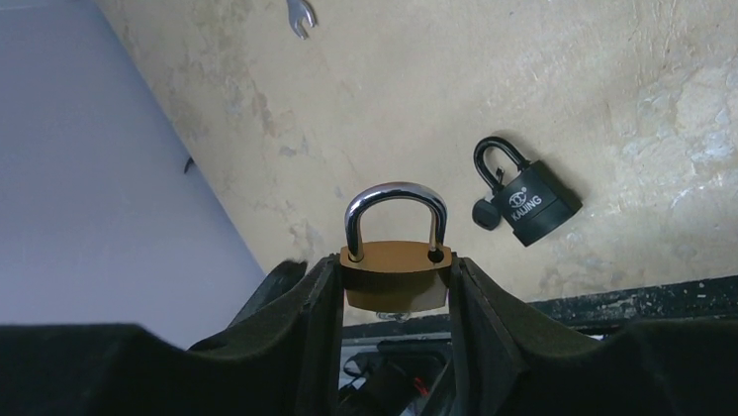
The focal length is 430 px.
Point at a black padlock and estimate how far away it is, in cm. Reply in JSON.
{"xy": [534, 202], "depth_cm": 31.9}
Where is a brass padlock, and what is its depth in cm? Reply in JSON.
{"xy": [395, 271], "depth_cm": 13.6}
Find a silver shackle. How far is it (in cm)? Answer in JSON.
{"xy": [398, 190], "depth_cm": 13.7}
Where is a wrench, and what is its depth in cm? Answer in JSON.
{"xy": [302, 14], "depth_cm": 42.2}
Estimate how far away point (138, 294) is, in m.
0.677
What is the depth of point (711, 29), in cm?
23.2
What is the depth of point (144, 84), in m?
0.773
